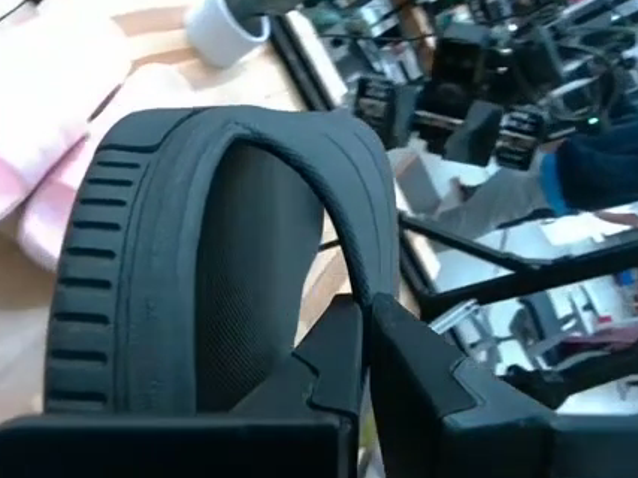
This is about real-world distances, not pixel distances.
[request] I want to know how far the spot at <335, 54> is from the spot at <377, 53>. Use a full sentence.
[reply] The spot at <335, 54> and the spot at <377, 53> sit about 38.1 cm from each other.
[request] Range to the spot at <389, 429>? Use a full sentence.
[reply] The spot at <389, 429> appears at a camera distance of 8.1 cm.
[request] For the spot at <130, 247> and the spot at <377, 53>, whose distance to the camera is larger? Use a full sentence.
[reply] Of the spot at <130, 247> and the spot at <377, 53>, the more distant from the viewpoint is the spot at <377, 53>.
[request] What's the camera depth reading for the spot at <145, 408>? Use a full sentence.
[reply] The estimated depth of the spot at <145, 408> from the camera is 8.4 cm.
[request] Which is more close to camera, the spot at <534, 305> or the spot at <8, 295>? Use a full sentence.
[reply] Out of the spot at <534, 305> and the spot at <8, 295>, closest to the camera is the spot at <8, 295>.
[request] How far does the camera sit from the spot at <335, 54>? Use a full sentence.
[reply] Along the camera's viewing axis, the spot at <335, 54> is 271.7 cm out.
[request] Checking: how far is the spot at <389, 429> from the spot at <145, 408>? Use a full sentence.
[reply] The spot at <389, 429> and the spot at <145, 408> are 4.2 cm apart.
[request] The spot at <8, 295> is how far from the spot at <130, 247>? Use a full sentence.
[reply] Measured in 3D, the distance from the spot at <130, 247> to the spot at <8, 295> is 37.1 cm.
